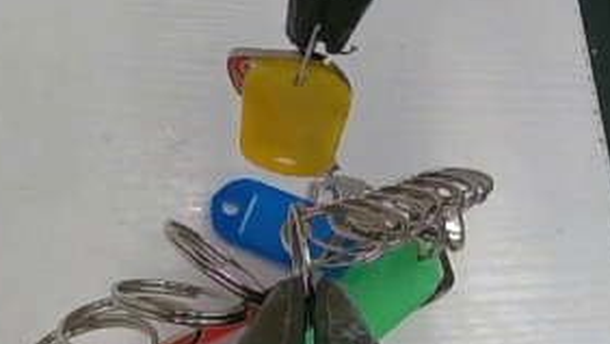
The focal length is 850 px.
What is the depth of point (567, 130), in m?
0.30
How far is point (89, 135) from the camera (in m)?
0.28
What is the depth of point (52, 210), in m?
0.26
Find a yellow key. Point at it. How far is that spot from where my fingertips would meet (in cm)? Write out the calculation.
Where the fingertips would meet: at (308, 302), depth: about 14.9 cm
Yellow key: at (293, 115), depth: about 16.6 cm
Forward = object depth - fingertip depth = 16.6 - 14.9 = 1.7 cm
Right of the fingertips: about -0.3 cm
Down from the fingertips: about -3.4 cm
Total distance = sqrt(forward^2 + right^2 + down^2) = sqrt(1.7^2 + (-0.3)^2 + (-3.4)^2) = 3.8 cm
